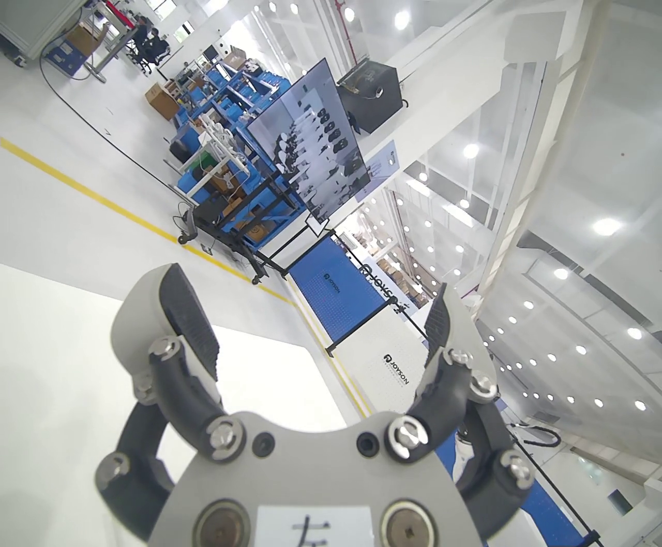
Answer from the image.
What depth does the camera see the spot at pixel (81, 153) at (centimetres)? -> 167.8
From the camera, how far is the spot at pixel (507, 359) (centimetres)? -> 830.9
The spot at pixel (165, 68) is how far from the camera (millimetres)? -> 5441
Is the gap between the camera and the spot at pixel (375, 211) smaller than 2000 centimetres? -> Yes.
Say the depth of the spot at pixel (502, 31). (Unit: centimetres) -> 303.6
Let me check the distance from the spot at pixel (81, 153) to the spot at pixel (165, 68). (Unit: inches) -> 227.9
